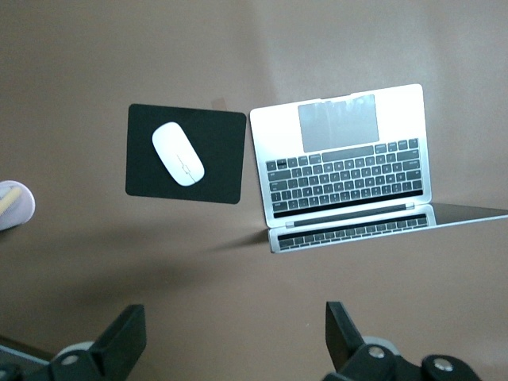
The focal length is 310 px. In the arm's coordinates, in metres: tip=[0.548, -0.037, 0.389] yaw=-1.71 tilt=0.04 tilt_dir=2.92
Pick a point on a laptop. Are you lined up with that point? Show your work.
Laptop: pixel (343, 160)
Going straight down, the gripper lands at: (251, 199)
Error right in the picture ≈ 0.163 m
Error up in the picture ≈ 0.066 m
Picture right, in the arm's axes = (cos(yaw), sin(yaw)) = (cos(-1.71), sin(-1.71)) = (-0.139, -0.990)
Picture up, in the arm's axes = (-sin(yaw), cos(yaw)) = (0.990, -0.139)
Move = error right · picture right + error up · picture up = 0.163 · (-0.139, -0.990) + 0.066 · (0.990, -0.139) = (0.043, -0.171) m
Goal = tip + move = (0.548, -0.037) + (0.043, -0.171) = (0.591, -0.208) m
Length of the move = √(0.043² + (-0.171)²) = 0.176 m
Lined up (within 0.02 m)? 0.176 ≥ 0.02, so no
